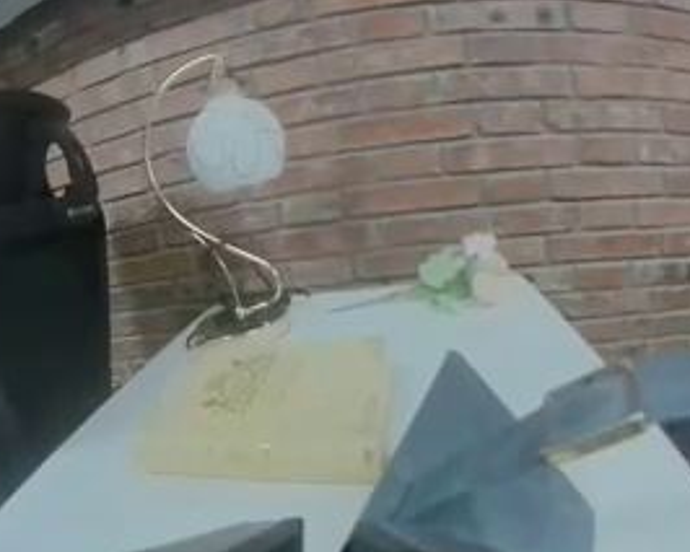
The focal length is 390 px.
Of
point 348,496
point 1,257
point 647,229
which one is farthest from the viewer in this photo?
point 647,229

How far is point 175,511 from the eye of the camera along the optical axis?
27.0 cm

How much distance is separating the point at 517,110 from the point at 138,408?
0.745 meters

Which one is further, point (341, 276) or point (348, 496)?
point (341, 276)

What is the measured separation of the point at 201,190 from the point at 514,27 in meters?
0.633

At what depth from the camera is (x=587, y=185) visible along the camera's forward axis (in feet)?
2.176

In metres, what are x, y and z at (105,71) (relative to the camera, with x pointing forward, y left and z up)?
(0.676, 0.467, 0.420)

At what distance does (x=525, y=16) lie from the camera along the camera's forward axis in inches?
23.41

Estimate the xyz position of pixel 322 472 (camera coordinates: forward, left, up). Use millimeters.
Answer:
(276, 17, -150)

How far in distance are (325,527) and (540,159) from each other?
2.220 feet

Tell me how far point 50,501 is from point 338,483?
0.935 feet

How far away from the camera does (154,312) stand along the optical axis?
81.0 cm

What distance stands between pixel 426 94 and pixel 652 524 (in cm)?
66.1

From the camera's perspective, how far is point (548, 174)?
667mm

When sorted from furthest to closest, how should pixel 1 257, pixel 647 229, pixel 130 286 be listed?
pixel 130 286, pixel 647 229, pixel 1 257

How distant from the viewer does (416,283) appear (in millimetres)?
689

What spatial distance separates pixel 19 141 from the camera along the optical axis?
0.426m

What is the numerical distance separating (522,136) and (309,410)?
0.605 metres

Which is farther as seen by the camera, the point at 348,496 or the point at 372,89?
the point at 372,89

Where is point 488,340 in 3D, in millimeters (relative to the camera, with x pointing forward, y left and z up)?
(479, -184, -80)

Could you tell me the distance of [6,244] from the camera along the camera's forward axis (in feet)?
1.212

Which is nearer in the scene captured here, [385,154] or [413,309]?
[413,309]

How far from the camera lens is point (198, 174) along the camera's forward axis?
0.512 metres
